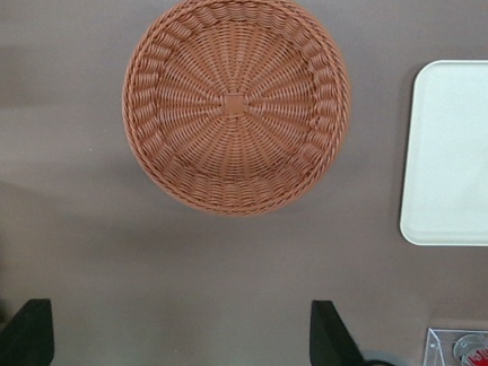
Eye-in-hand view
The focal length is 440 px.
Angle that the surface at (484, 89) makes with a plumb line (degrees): 90
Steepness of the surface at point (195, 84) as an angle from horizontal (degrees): 1
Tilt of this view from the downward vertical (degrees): 16
